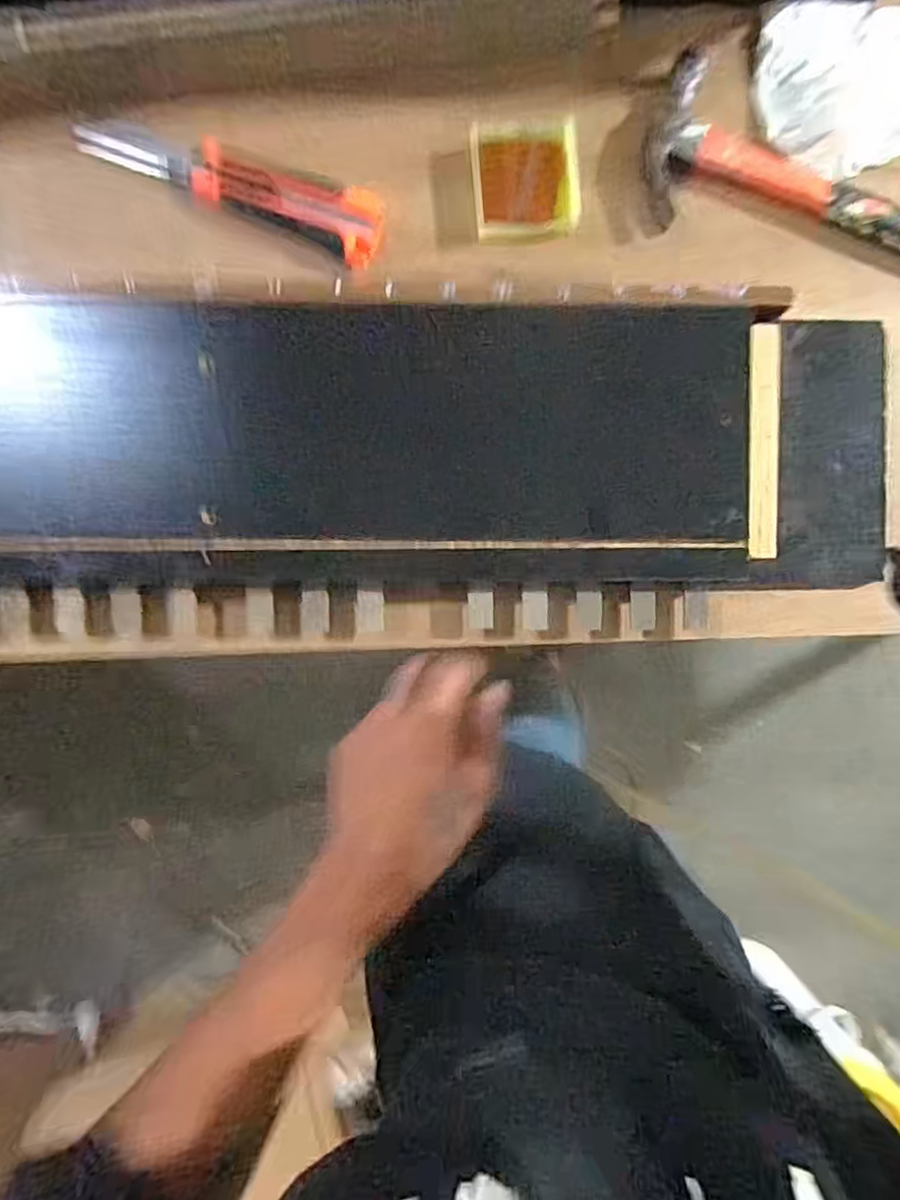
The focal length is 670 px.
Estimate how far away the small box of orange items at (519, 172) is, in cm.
45.0
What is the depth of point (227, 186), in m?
0.436
